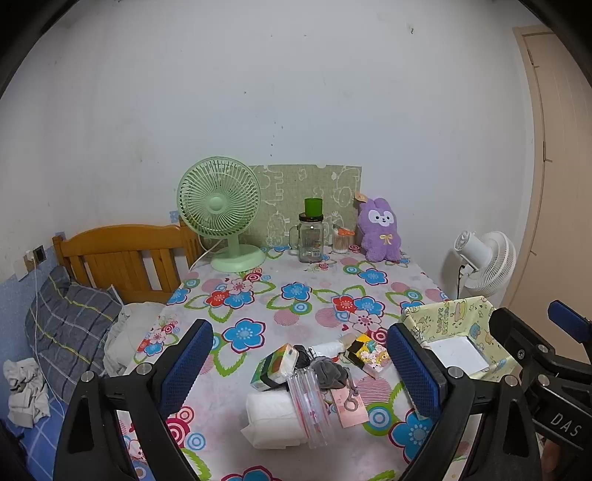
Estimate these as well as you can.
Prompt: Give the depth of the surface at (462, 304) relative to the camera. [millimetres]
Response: 321 mm

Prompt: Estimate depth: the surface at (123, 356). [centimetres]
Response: 42.5 cm

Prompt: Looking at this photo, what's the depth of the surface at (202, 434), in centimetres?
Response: 21.7 cm

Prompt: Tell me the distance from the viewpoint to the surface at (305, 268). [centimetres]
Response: 65.4 cm

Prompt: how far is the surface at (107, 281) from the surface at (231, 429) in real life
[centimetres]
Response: 96.3 cm

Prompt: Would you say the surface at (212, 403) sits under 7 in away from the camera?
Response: No

